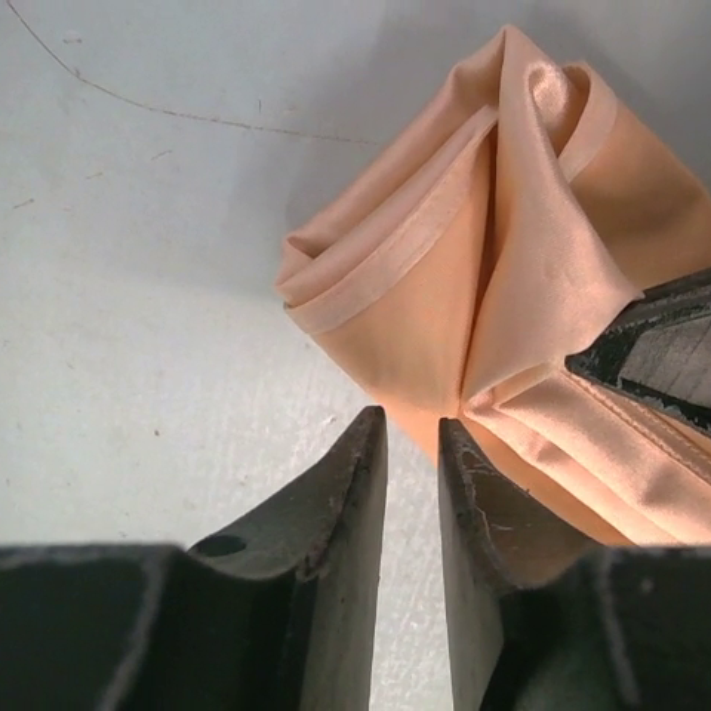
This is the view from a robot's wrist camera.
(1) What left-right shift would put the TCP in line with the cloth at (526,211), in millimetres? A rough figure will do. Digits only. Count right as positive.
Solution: +25
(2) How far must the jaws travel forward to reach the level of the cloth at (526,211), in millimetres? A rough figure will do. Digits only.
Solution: 28
